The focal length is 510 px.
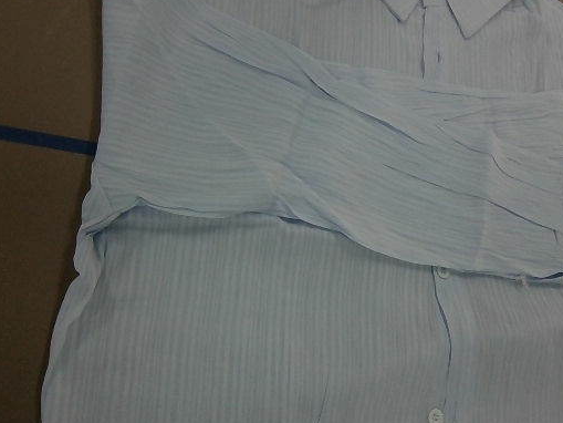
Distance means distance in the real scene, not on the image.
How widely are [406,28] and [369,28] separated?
3.6cm

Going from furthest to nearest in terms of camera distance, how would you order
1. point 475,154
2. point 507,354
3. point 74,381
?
point 475,154, point 507,354, point 74,381

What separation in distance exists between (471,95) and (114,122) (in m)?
0.301

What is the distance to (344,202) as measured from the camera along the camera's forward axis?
38.9 centimetres

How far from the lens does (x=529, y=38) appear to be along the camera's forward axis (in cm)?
49.0

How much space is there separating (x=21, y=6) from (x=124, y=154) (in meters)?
0.130

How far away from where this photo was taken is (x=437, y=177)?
0.420 meters

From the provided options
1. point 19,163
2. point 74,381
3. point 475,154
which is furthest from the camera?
point 475,154

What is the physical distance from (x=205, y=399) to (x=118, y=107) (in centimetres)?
20.6

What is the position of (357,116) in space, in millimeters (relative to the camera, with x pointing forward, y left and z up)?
(414, -61, 76)

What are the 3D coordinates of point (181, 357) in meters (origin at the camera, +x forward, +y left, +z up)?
(0.333, 0.064, -0.094)

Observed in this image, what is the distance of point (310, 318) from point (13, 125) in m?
0.237

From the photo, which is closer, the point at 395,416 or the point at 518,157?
the point at 395,416

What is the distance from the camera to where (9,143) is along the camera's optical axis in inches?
13.42

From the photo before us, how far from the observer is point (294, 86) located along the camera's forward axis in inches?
16.02

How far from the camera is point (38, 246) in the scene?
329mm

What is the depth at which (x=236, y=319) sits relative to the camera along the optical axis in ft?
1.142

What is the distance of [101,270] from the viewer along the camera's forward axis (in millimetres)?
330

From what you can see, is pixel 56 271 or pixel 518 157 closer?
pixel 56 271

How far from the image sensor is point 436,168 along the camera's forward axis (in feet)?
1.385

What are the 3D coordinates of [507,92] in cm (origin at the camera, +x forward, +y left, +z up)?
(46.6, -20.5, 10.8)

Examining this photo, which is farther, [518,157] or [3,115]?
[518,157]

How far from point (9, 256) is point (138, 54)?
6.52 inches
